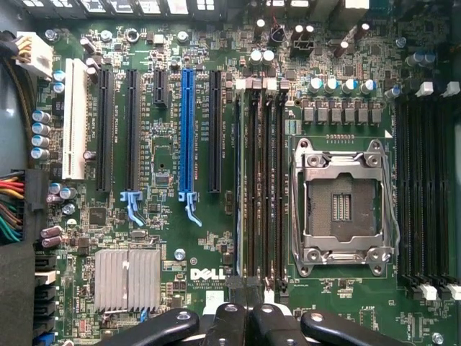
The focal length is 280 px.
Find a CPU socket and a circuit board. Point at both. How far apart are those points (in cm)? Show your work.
CPU socket: pixel (341, 205), depth ≈ 21.4 cm
Circuit board: pixel (369, 298), depth ≈ 21.3 cm
Difference across the image ≈ 7.4 cm
Depth difference = 21.4 - 21.3 = 0.1 cm
Total distance = √(difference across the image² + depth difference²) = √(7.4² + 0.1²) = 7.4 cm
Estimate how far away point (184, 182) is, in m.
0.205
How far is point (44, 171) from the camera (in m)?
0.204
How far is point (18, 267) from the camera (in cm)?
17.0
